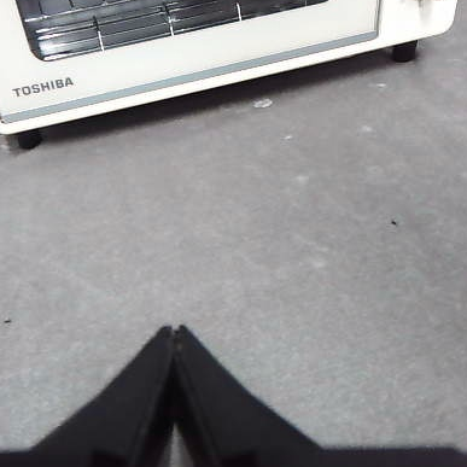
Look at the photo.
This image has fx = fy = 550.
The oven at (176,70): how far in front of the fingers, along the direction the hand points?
Looks like 0.311m.
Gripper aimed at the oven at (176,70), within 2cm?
No
